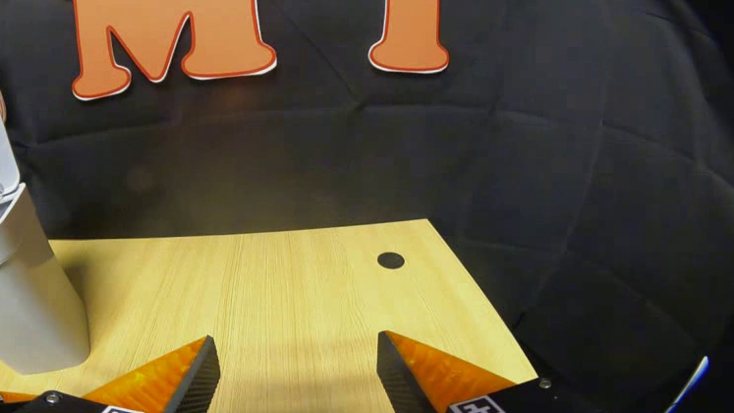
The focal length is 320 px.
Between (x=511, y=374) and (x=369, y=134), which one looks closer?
(x=511, y=374)

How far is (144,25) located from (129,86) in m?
0.12

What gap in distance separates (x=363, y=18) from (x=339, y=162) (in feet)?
1.00

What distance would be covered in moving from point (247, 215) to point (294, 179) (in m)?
0.14

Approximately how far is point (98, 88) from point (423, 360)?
59.6cm

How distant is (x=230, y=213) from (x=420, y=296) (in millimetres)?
422

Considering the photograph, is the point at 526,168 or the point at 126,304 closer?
the point at 126,304

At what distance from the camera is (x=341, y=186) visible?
63.4 centimetres

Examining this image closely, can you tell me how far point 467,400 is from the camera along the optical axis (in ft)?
0.28

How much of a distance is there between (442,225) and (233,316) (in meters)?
0.55

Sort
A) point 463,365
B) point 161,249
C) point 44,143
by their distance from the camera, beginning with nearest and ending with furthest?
point 463,365 → point 44,143 → point 161,249

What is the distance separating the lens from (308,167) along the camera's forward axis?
0.58m

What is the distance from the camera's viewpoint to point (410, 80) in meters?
0.52

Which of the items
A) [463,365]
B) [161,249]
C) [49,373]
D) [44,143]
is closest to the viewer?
[463,365]

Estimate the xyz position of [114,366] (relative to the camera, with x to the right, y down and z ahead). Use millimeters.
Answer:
(-380, 304, 321)

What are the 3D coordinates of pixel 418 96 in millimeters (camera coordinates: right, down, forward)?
(103, -223, 544)

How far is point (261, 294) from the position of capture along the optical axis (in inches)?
20.88

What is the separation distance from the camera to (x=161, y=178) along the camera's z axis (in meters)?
0.50

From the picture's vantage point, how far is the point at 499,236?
33.79 inches

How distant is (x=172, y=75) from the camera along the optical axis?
39.0cm

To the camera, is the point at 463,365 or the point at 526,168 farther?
the point at 526,168

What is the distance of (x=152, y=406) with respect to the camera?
0.222 ft

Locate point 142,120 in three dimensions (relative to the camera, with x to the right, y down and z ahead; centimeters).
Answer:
(-37.1, -17.2, 41.9)
